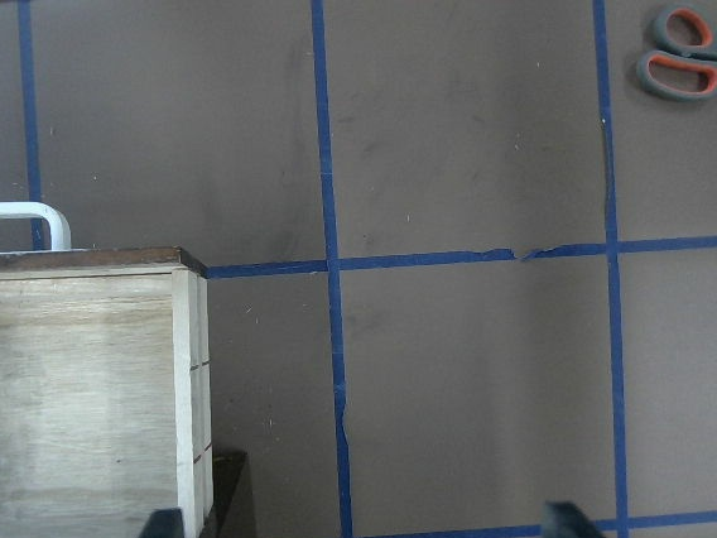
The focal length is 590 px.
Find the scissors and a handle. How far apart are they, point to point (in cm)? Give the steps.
Scissors: at (684, 57), depth ≈ 48.5 cm
Handle: at (657, 57), depth ≈ 48.5 cm
Offset in the image plane ≈ 2.4 cm
Depth offset = 48.5 - 48.5 = 0.0 cm
Distance = √(offset in the image plane² + depth offset²) = √(2.4² + 0.0²) = 2.4 cm
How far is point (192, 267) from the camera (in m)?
0.342
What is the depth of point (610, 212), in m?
0.497
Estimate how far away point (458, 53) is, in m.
0.490
